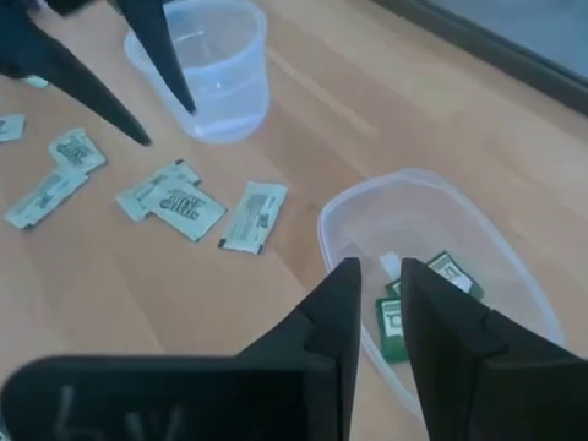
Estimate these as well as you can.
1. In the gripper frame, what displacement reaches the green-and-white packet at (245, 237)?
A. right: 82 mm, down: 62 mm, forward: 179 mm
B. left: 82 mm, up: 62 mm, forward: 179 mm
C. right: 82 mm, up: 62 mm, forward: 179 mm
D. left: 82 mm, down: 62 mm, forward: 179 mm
D
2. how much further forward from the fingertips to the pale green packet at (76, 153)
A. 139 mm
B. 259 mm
B
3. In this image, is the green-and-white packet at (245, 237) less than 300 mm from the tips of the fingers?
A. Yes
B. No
A
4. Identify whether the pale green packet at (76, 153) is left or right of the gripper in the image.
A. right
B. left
B
